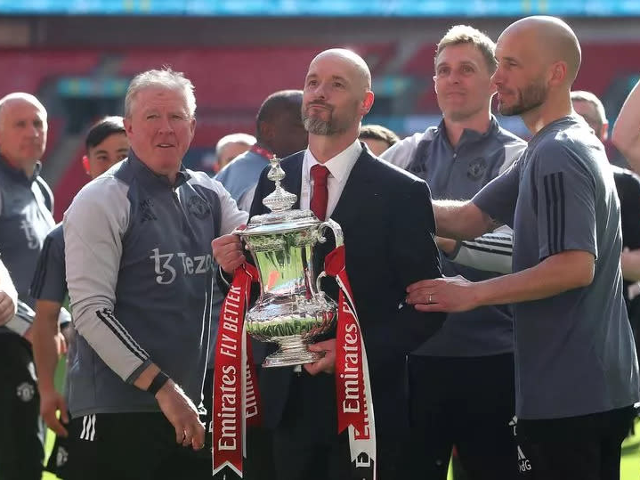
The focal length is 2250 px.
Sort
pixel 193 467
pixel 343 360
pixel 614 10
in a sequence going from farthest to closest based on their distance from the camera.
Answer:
pixel 614 10
pixel 193 467
pixel 343 360

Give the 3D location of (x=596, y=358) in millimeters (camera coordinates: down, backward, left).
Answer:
(338, -6431, -789)

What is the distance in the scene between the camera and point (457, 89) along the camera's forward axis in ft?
29.1

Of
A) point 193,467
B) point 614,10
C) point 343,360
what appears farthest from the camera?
point 614,10

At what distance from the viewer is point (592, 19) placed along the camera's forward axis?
159 ft

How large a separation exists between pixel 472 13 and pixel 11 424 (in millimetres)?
36700

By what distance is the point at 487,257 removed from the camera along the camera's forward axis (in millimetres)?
8040

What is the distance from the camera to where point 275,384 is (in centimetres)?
667

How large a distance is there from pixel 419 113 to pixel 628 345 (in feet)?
138

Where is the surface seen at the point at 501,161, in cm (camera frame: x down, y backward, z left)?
(-30, -857, -69)

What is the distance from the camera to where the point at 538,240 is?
6.54 metres

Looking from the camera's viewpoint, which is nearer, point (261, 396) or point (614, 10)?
point (261, 396)

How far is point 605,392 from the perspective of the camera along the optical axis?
6.43 metres

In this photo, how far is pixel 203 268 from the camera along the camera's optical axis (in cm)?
757

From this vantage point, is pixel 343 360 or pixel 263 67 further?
pixel 263 67

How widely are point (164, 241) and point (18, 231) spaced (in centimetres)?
408

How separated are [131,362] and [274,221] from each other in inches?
38.3

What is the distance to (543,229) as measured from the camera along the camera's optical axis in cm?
641

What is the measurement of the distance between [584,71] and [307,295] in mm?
42324

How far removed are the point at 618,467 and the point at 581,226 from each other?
2.73ft

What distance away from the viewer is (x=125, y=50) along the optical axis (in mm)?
49272

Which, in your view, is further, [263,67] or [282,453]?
[263,67]

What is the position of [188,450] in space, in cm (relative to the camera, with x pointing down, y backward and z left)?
(70, -754, 44)
